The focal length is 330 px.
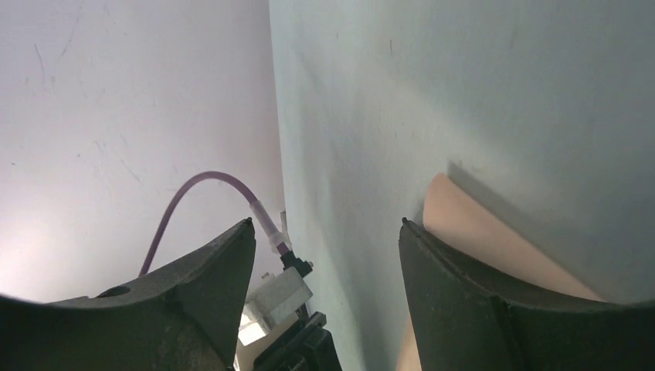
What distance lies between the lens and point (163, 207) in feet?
2.292

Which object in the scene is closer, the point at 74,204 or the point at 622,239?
the point at 622,239

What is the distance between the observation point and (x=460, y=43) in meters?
0.098

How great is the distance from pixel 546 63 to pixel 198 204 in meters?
0.732

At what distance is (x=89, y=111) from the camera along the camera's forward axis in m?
0.543

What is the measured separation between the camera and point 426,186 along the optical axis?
13.0cm

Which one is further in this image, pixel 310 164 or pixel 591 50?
pixel 310 164

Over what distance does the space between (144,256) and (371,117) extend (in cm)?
77.0

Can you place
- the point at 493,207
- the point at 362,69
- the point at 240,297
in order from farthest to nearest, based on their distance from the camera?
1. the point at 362,69
2. the point at 240,297
3. the point at 493,207

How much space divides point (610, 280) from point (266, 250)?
0.852m

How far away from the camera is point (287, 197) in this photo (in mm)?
617

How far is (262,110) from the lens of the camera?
63.0cm

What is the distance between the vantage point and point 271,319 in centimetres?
19.5

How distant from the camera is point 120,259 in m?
0.747

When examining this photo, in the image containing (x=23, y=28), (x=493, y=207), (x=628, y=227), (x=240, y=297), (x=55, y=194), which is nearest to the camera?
(x=628, y=227)

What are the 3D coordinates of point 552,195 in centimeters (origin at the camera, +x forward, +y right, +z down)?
(7.6, 5.2, 0.2)

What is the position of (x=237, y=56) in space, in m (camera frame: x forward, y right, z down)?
(0.558, -0.156, -0.217)

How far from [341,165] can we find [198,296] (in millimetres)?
172

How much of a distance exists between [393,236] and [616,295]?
108mm

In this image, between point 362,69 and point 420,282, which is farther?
point 362,69

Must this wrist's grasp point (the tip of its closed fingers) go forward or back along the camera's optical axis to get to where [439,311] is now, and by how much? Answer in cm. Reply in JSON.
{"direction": "back", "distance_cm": 5.4}

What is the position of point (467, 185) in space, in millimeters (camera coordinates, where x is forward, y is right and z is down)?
(106, 44, 0)

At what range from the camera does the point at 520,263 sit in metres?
0.089

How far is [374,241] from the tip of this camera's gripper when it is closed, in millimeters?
62

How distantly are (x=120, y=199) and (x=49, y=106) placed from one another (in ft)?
0.679

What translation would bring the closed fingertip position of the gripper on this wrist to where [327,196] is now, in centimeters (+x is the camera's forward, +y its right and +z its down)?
(15.3, -0.1, -0.7)

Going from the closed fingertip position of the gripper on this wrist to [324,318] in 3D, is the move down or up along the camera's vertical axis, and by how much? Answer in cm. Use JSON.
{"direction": "down", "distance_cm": 9.0}
